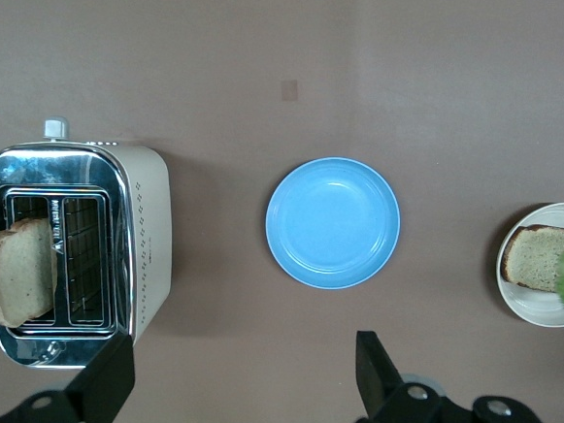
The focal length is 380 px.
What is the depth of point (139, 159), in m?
0.454
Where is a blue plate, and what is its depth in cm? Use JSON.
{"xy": [333, 211], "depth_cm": 56.8}
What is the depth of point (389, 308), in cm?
59.7
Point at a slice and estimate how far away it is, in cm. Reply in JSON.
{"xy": [16, 267], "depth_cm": 36.9}
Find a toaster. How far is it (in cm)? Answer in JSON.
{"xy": [103, 194], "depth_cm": 38.4}
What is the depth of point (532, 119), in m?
0.560
